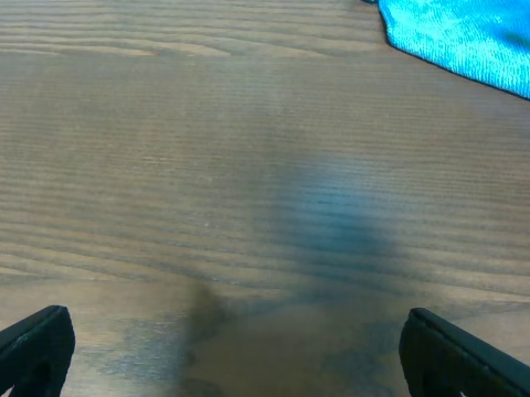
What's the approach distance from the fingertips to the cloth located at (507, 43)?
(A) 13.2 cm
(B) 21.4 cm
B
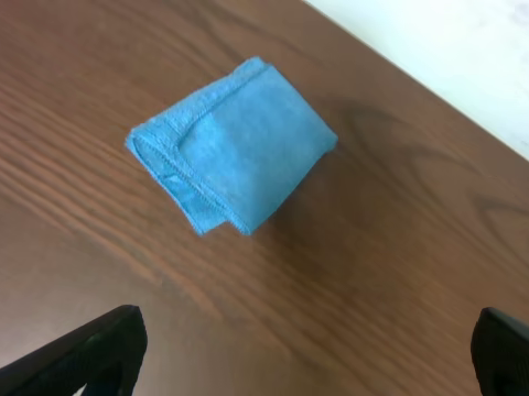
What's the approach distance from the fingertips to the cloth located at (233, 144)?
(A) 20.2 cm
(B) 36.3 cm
A
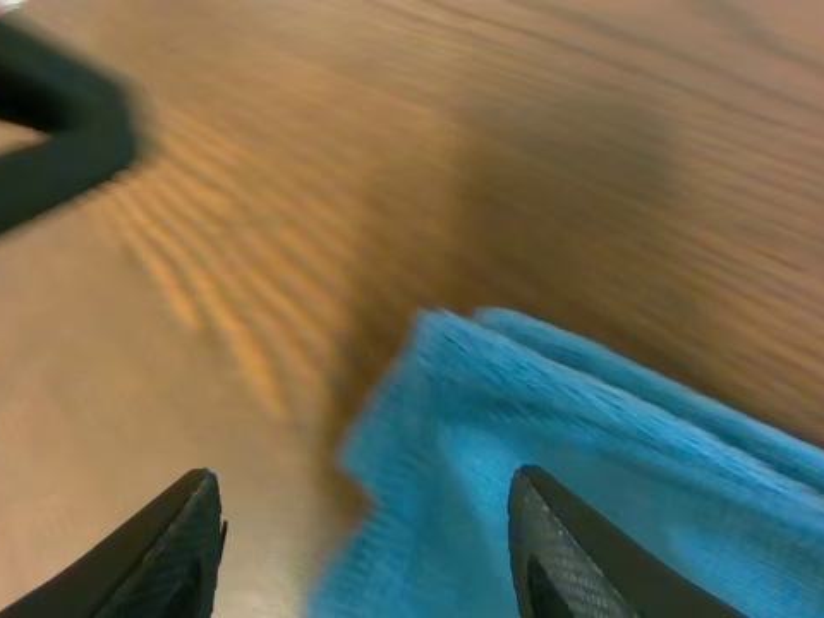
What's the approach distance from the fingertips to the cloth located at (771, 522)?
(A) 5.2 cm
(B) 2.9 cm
B
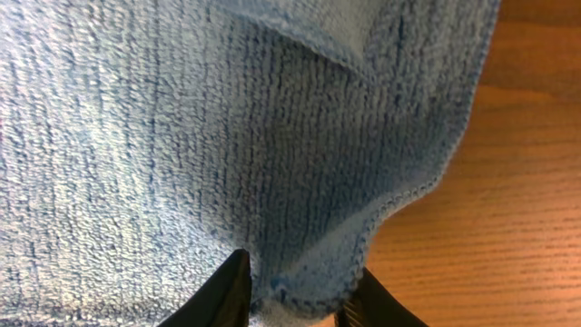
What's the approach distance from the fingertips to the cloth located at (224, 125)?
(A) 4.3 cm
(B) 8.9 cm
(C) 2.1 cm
C
